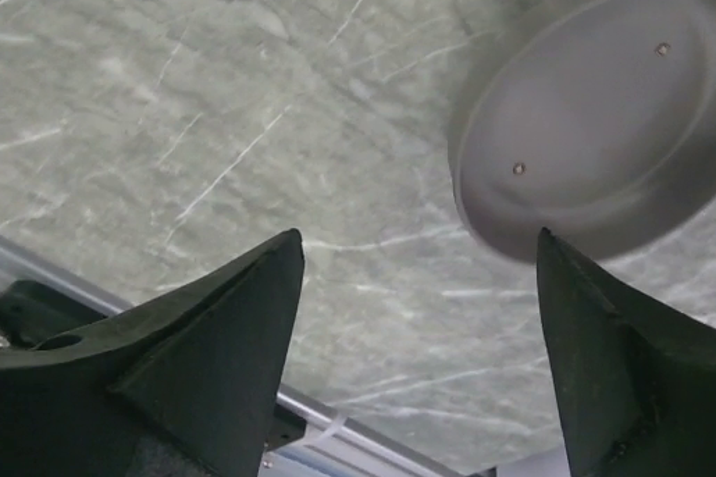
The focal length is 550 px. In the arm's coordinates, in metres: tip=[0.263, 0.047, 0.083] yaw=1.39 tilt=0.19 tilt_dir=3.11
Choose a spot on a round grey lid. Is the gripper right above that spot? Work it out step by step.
Round grey lid: at (615, 110)
Where the gripper would land: (428, 100)
Error right in the picture ≈ 0.070 m
Error up in the picture ≈ -0.004 m
Picture right, in the arm's axes = (cos(yaw), sin(yaw)) = (cos(1.39), sin(1.39)) = (0.180, 0.984)
Picture up, in the arm's axes = (-sin(yaw), cos(yaw)) = (-0.984, 0.180)
Move = error right · picture right + error up · picture up = 0.070 · (0.180, 0.984) + (-0.004) · (-0.984, 0.180) = (0.017, 0.068) m
Target = tip + move = (0.263, 0.047) + (0.017, 0.068) = (0.280, 0.115) m
Distance to move = √(0.017² + 0.068²) = 0.070 m
Lined up (within 0.02 m)? 0.070 ≥ 0.02, so no
